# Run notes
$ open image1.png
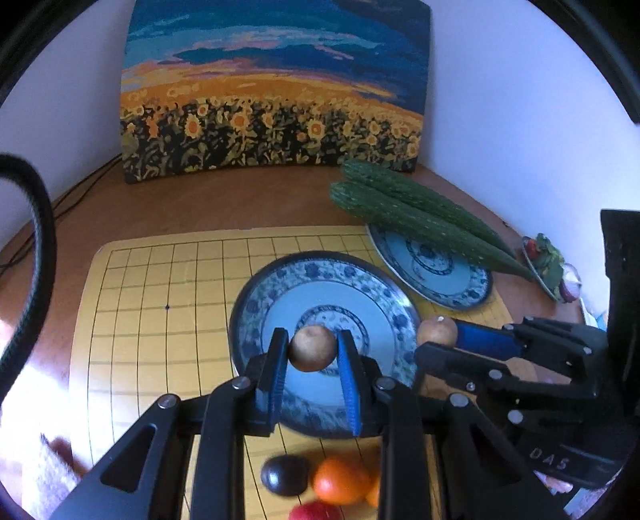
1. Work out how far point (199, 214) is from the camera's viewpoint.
218 millimetres
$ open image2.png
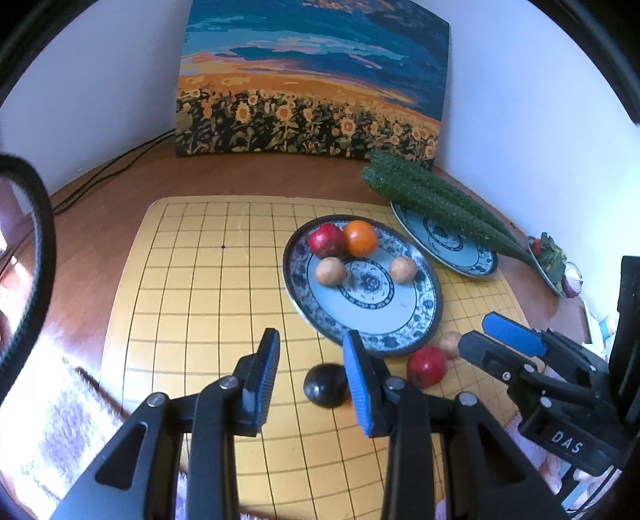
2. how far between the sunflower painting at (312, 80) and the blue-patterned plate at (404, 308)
324 millimetres
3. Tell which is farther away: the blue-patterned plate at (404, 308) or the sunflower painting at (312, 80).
the sunflower painting
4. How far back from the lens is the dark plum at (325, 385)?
122 millimetres
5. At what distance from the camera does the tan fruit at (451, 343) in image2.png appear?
158 millimetres
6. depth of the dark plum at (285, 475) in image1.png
89 millimetres
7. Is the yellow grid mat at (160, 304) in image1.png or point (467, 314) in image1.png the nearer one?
the yellow grid mat at (160, 304) in image1.png
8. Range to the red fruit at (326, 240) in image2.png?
184 millimetres
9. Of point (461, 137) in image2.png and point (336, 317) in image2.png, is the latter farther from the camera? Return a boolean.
false
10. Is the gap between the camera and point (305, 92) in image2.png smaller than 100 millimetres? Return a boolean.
false
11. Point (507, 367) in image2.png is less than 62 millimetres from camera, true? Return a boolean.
false
